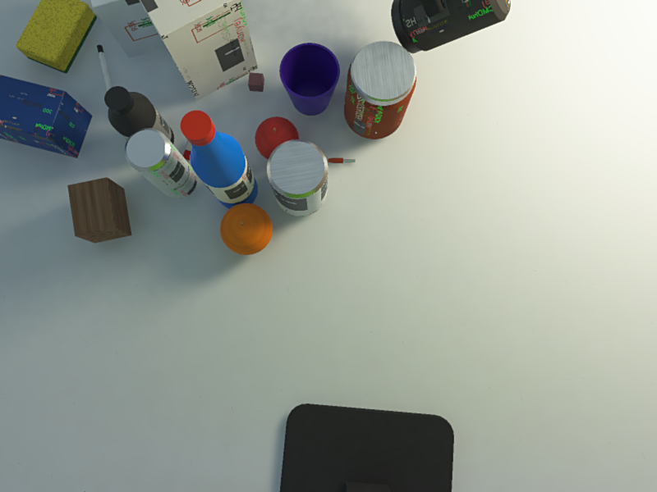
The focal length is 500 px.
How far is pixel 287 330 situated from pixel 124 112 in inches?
13.49

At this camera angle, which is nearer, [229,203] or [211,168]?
[211,168]

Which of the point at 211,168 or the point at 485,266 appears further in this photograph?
the point at 485,266

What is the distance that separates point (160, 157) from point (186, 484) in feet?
1.369

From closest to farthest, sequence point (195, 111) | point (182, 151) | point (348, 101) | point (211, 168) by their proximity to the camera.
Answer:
point (195, 111)
point (211, 168)
point (348, 101)
point (182, 151)

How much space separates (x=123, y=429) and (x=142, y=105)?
41.8cm

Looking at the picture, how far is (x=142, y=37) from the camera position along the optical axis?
0.695 m

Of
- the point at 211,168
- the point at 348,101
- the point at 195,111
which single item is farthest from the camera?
the point at 348,101

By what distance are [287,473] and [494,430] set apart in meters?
0.277

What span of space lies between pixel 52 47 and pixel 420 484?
2.543 feet

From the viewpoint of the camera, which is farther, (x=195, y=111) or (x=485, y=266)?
(x=485, y=266)

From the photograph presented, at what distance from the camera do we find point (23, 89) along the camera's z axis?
63.9 centimetres

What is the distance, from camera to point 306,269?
686 mm

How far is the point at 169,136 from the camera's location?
2.267 ft

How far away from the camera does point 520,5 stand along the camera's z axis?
2.470ft

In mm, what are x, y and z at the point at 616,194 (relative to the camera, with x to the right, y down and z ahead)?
(412, -73, 708)

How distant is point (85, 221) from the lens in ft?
2.081

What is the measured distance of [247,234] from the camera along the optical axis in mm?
630

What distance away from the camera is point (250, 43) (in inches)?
26.20

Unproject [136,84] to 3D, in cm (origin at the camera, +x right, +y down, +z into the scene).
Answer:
(-28.1, -23.7, 72.5)

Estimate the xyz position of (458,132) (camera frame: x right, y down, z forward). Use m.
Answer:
(0.189, -0.165, 0.720)

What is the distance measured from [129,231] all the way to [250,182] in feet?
0.627

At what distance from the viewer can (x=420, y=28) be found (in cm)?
61.8
